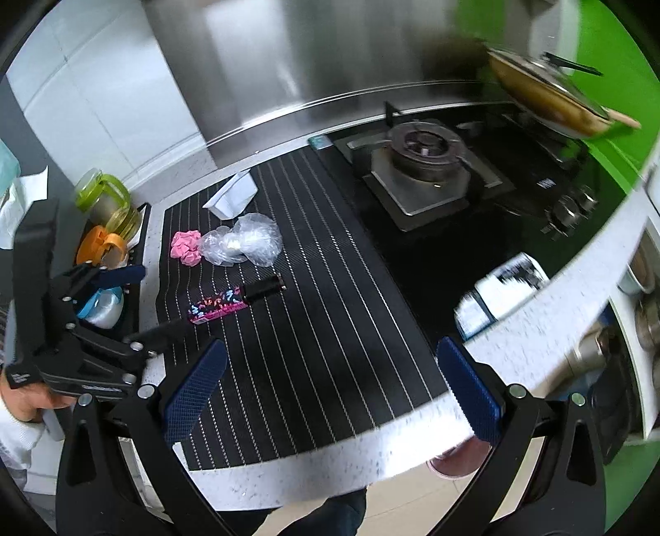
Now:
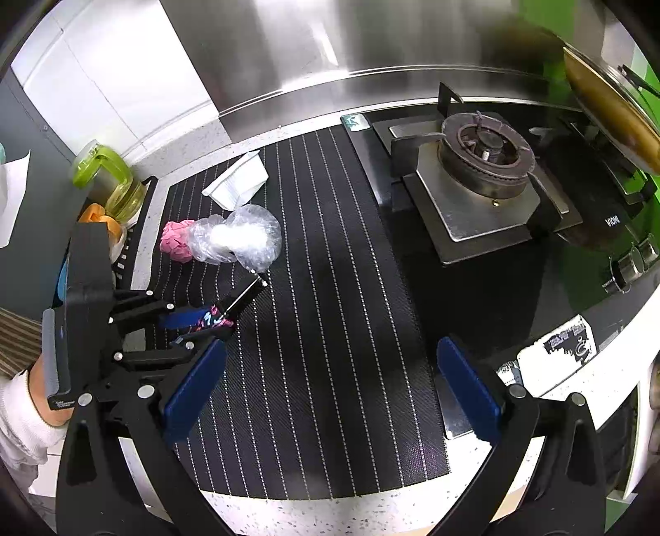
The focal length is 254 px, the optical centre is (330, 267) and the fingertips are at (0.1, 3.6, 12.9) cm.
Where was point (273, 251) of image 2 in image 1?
[277, 247]
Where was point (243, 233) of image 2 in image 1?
[250, 236]
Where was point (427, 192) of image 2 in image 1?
[382, 185]
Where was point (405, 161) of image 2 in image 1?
[362, 165]
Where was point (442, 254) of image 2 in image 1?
[401, 225]
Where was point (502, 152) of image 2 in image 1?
[438, 147]
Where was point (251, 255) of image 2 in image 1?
[260, 253]
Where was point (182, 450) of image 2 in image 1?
[195, 432]
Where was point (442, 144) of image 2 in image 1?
[389, 148]
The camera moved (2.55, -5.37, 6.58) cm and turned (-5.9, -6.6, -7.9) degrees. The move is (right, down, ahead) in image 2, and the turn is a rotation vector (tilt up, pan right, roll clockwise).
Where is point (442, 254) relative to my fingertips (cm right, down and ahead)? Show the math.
Same point in image 1: (401, 225)
Lens distortion: small
With the camera's turn undone = (401, 225) rotated by (5.9, 6.6, 7.9) degrees = (443, 208)
Parallax in y = 208 - 254 = -46 px
Pixels from centre = 208 - 267 = -59 px
Depth = (focal length * move down - pixels from centre * move ahead) / parallax = (254 * (-5.37) - (-59) * 6.58) / (-46) = (-1363.98 - (-388.22)) / (-46) = -975.76 / (-46) = 21.2 cm
Right of the camera ~ 10.0 cm
Down from the camera ~ -1.2 cm
Offset = (right, down, depth) - fingertips = (10.0, -1.2, 21.2) - (0.1, 3.6, 12.9) = (9.9, -4.8, 8.3) cm
If I closed now, would that point be between the fingertips? no
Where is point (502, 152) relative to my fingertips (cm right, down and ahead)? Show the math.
Same point in image 1: (438, 147)
Lens distortion: too large to triangulate
Depth ~ 21.3 cm
Right of the camera ~ 19.2 cm
Down from the camera ~ -12.9 cm
Offset = (right, down, depth) - fingertips = (19.2, -12.9, 21.3) - (0.1, 3.6, 12.9) = (19.1, -16.5, 8.4) cm
If I closed now, would that point be between the fingertips? no
